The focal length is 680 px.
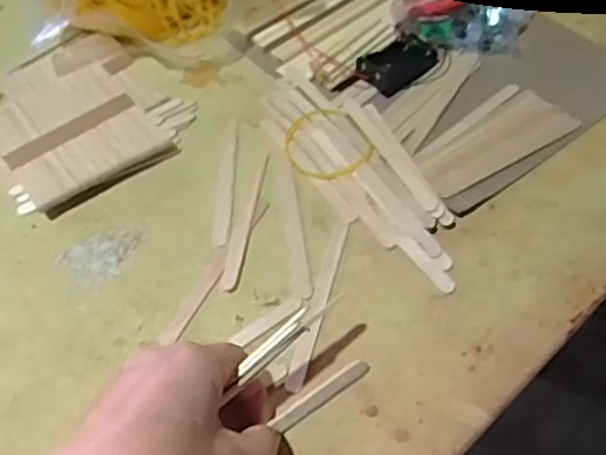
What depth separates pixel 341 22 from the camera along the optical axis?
0.566 m

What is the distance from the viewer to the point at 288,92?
0.528 meters

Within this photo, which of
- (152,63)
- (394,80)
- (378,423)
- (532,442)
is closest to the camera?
(378,423)

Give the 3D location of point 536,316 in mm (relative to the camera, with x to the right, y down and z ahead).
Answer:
(133, 51, 385)

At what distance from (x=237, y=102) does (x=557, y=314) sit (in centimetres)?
28.8

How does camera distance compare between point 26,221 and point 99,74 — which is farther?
point 99,74

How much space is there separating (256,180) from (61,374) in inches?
7.08

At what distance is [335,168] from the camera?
0.467m

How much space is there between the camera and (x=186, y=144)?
20.09 inches

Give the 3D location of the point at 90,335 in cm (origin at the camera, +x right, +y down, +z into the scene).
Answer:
(-13.0, 6.6, 41.5)

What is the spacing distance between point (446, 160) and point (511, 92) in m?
0.090

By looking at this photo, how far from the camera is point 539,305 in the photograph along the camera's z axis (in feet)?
1.275

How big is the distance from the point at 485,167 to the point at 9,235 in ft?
1.089

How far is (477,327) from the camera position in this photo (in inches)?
15.02

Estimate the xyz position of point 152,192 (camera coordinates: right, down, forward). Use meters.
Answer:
(-0.107, -0.025, 0.483)

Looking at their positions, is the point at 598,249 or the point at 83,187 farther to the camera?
the point at 83,187

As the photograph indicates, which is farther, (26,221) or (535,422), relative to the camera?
(535,422)

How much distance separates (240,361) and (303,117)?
0.739 feet

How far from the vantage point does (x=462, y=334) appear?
380 millimetres

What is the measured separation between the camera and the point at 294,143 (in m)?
0.491

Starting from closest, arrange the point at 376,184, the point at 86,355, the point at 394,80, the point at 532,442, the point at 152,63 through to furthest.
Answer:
the point at 86,355 < the point at 376,184 < the point at 394,80 < the point at 152,63 < the point at 532,442

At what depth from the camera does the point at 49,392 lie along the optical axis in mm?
393

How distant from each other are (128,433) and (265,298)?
6.15 inches
